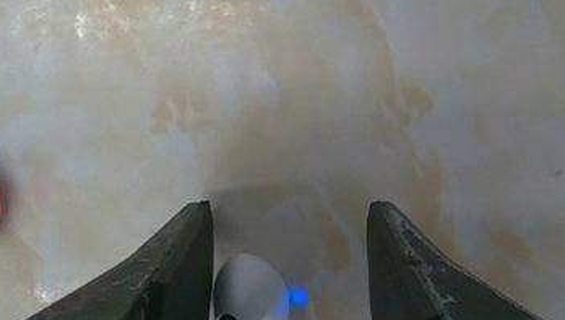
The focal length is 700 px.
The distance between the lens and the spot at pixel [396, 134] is 14.8cm.
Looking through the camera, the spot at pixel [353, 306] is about 15.7cm away.
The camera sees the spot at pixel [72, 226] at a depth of 15.8cm.
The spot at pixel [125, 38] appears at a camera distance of 14.8cm.
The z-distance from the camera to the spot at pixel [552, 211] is 14.9cm.
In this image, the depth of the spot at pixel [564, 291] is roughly 15.2cm.
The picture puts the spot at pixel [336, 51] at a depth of 14.5cm.
